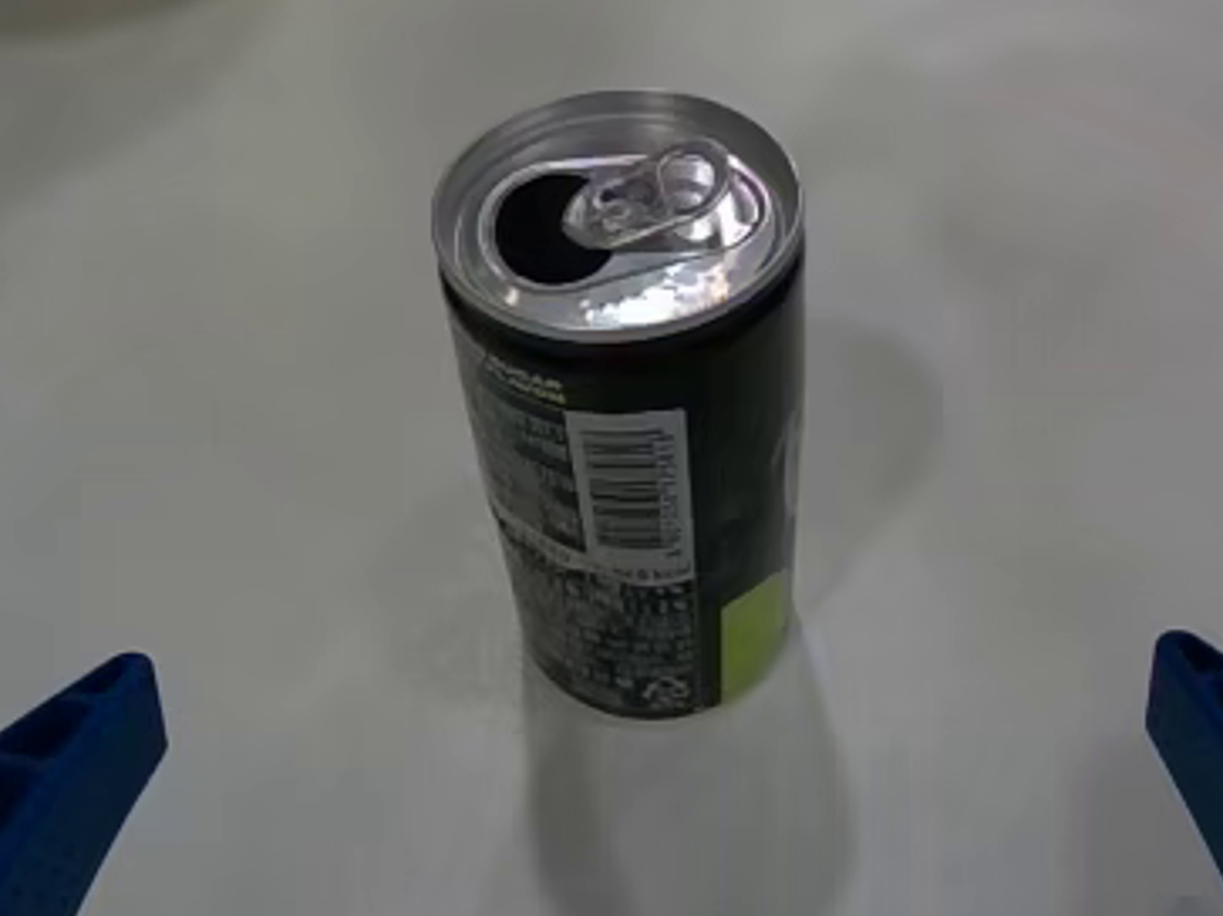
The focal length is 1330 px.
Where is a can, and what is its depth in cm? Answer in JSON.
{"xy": [624, 321], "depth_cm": 17.2}
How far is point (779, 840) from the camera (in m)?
0.226
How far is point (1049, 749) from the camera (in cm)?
23.5
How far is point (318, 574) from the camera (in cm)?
26.8
